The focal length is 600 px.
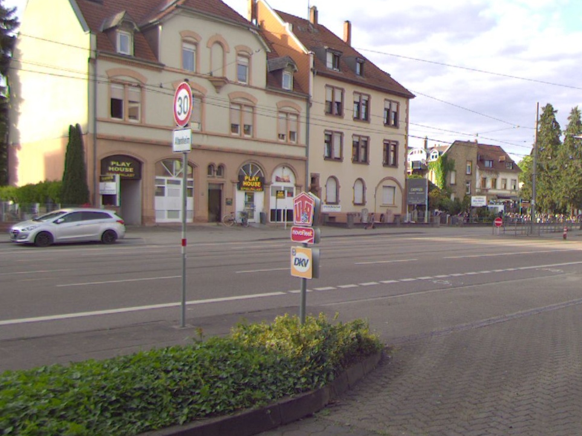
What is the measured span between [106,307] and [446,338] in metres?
5.86

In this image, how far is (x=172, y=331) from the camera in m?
8.24

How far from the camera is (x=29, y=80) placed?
40481mm

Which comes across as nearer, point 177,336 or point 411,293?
point 177,336

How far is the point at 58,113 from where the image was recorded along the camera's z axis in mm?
37158

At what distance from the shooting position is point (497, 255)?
20.9 metres

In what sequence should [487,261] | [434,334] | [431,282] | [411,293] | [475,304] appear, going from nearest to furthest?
[434,334] → [475,304] → [411,293] → [431,282] → [487,261]

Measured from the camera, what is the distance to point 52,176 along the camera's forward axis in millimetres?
36584

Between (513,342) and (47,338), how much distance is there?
19.3ft

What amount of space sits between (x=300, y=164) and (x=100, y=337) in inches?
1482

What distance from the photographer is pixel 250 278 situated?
14282 millimetres

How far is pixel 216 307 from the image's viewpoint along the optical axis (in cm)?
1067

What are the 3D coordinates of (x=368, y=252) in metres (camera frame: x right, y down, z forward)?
(2.81, 1.18, 21.08)

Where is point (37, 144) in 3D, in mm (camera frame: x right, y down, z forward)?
(-15277, -4300, 39564)

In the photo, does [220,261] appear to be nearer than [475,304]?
No

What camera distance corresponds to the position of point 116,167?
36.2 m

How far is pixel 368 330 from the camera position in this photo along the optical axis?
7.28 metres

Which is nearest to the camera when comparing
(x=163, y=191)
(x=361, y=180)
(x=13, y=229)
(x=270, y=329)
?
(x=270, y=329)

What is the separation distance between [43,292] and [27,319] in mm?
2341

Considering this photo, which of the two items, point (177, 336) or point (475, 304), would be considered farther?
point (475, 304)

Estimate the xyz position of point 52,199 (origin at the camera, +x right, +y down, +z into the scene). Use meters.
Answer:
(-12.44, -0.90, 33.96)

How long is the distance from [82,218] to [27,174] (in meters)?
16.5

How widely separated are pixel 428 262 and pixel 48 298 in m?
10.9
